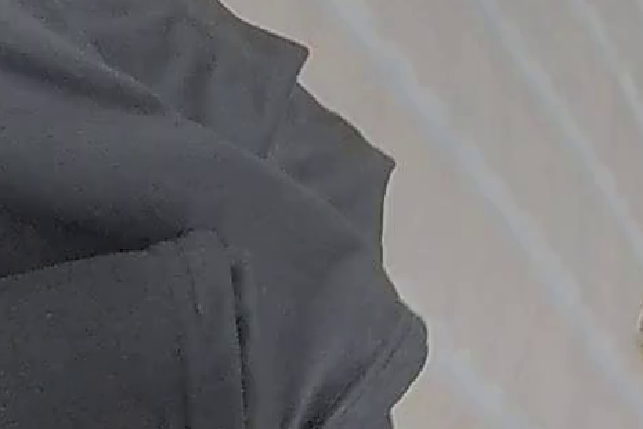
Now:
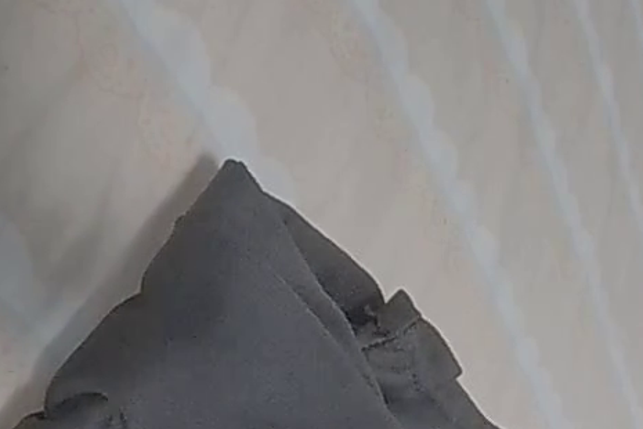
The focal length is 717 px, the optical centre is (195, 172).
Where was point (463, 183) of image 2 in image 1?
out of view
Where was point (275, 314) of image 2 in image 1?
out of view
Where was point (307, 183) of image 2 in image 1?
out of view
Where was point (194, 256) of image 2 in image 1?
out of view
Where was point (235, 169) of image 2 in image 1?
out of view
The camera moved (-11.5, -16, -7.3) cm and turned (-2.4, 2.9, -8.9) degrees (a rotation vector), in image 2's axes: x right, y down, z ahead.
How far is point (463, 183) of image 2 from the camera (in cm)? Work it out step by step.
In image 1: out of view, so can't triangulate
Depth ≈ 28.7 cm
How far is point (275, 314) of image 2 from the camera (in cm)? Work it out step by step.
In image 1: out of view, so can't triangulate
Depth ≈ 18.7 cm
